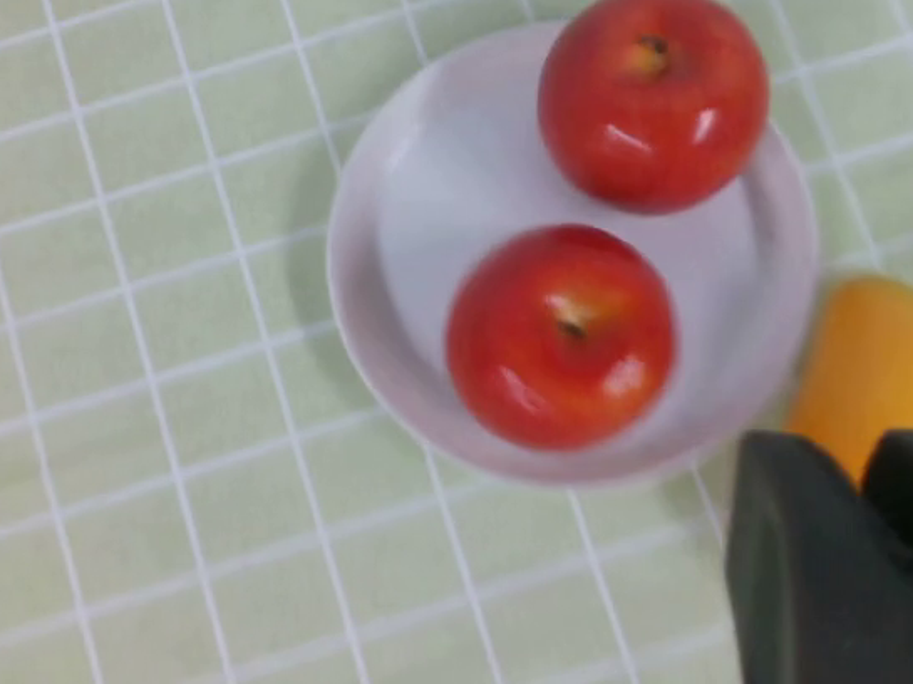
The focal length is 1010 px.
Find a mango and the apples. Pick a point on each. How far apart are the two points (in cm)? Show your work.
Mango: at (882, 366), depth ≈ 33.9 cm
Apples: at (560, 334), depth ≈ 33.1 cm
Offset across the image ≈ 10.8 cm
Depth offset = 33.9 - 33.1 = 0.8 cm
Straight-line distance = sqrt(offset across the image^2 + depth offset^2) = sqrt(10.8^2 + 0.8^2) = 10.8 cm
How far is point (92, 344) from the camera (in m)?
0.409
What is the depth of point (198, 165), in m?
0.420
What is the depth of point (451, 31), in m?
0.423
